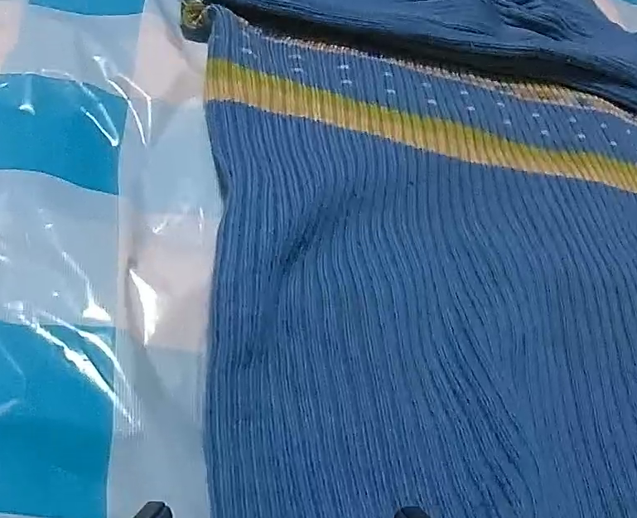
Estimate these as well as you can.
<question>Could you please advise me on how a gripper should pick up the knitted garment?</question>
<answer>Pinch a fold of the fabric gently and lift it slowly so that the knit doesn't snag or stretch.</answer>
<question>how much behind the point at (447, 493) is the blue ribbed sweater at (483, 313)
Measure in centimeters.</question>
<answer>About 4.0 centimeters.</answer>
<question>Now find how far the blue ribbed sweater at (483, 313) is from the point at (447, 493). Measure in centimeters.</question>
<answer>About 6.8 centimeters.</answer>
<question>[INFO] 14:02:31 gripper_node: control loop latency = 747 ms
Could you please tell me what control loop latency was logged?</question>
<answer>747 ms</answer>
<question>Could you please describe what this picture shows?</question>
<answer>A blue ribbed knit garment with a green and tan striped band and small white dashes lies on a shiny blue and white checked covering, with two dark tips at the bottom edge.</answer>
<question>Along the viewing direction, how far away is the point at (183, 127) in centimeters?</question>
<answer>About 23.1 centimeters.</answer>
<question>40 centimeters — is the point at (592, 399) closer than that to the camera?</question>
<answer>Yes.</answer>
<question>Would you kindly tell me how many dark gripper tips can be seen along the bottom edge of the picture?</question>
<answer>There are two dark tips at the bottom edge.</answer>
